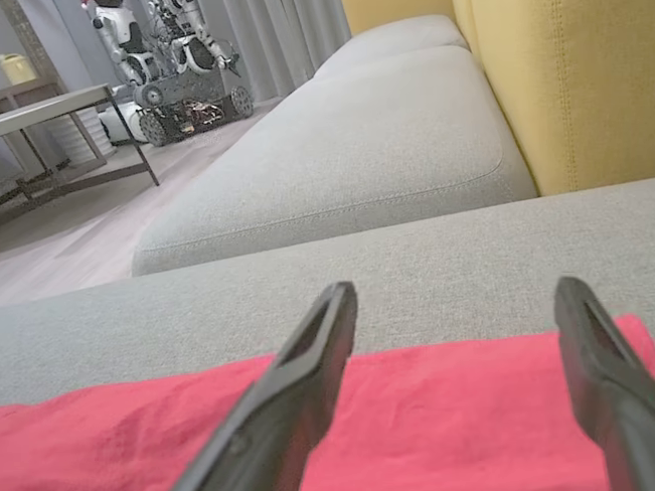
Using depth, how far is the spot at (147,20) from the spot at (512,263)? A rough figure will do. 157 inches
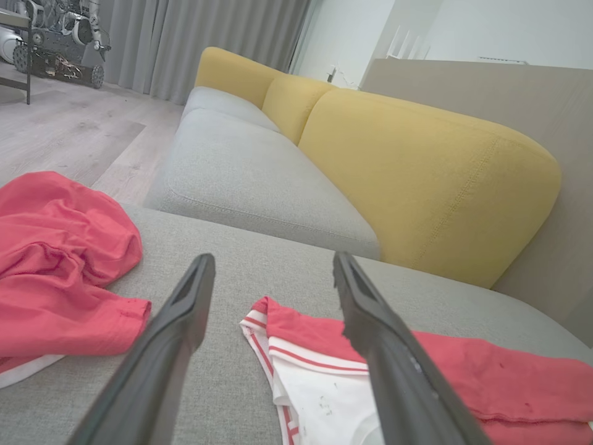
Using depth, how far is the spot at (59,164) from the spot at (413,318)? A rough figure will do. 56 inches
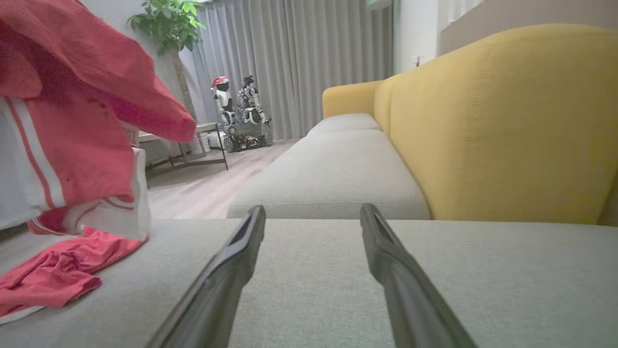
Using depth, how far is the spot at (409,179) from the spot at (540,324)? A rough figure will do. 20 inches
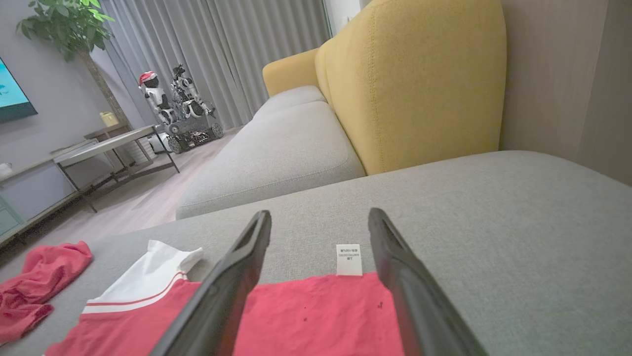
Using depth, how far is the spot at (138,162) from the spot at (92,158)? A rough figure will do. 26 inches
